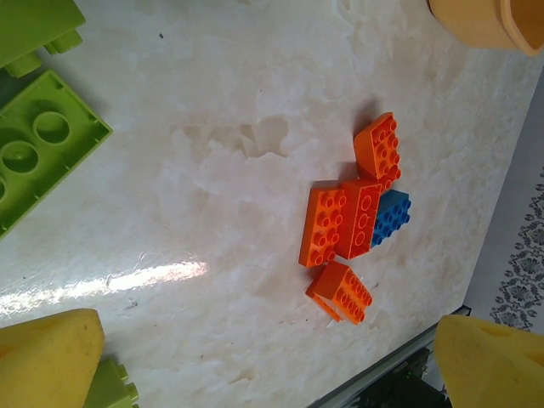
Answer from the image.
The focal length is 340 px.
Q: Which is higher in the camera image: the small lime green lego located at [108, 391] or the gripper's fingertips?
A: The gripper's fingertips
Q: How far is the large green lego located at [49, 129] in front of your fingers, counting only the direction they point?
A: 6.1 cm
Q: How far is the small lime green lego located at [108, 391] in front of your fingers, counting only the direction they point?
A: 3.9 cm
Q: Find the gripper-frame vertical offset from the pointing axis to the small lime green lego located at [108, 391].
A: Down by 8.5 cm
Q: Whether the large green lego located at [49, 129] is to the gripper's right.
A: Nope
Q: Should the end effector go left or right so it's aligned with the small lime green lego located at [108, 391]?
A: Left
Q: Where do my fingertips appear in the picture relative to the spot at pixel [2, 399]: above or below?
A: Above
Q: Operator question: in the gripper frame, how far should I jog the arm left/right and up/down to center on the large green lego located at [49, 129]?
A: Left by 8.7 cm / up by 4.2 cm
